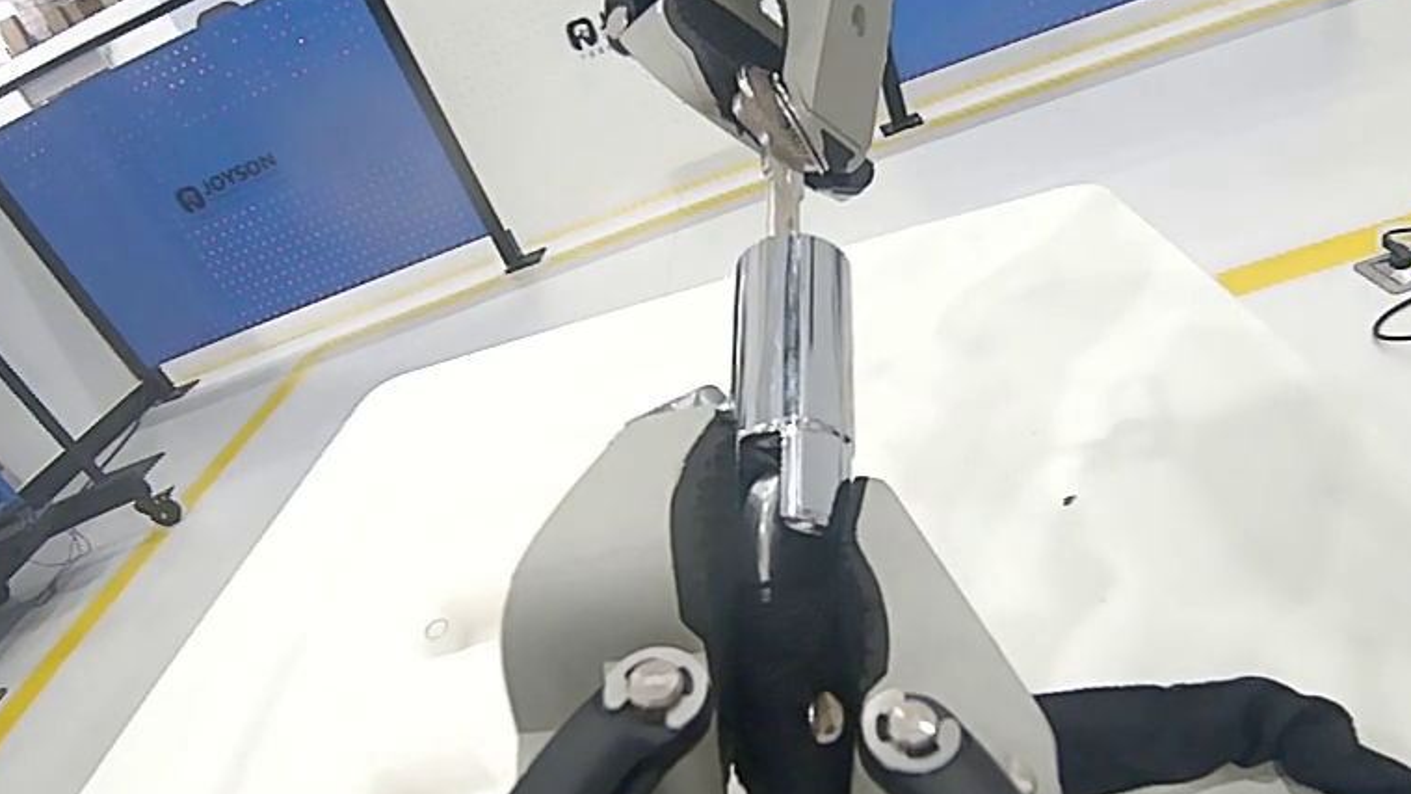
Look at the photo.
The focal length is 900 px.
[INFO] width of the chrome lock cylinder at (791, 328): 0.017 m
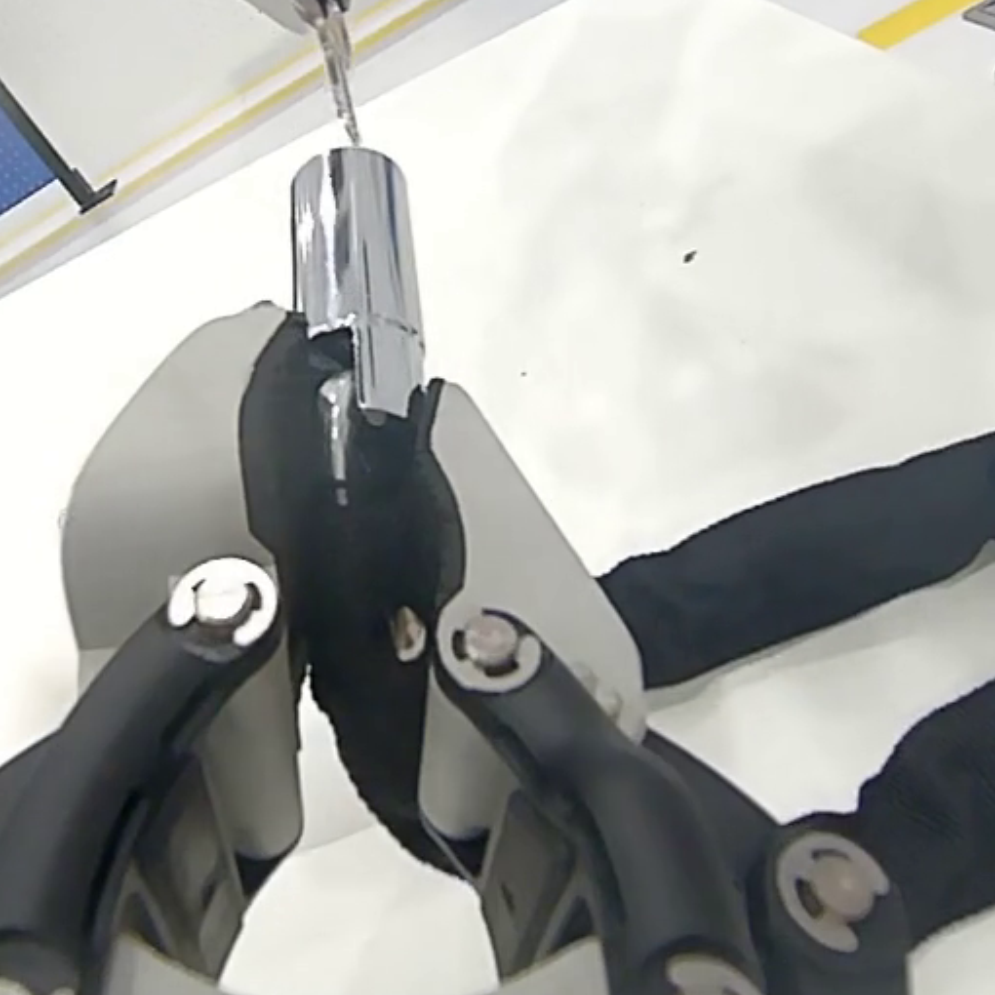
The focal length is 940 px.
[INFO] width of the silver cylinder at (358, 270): 0.017 m
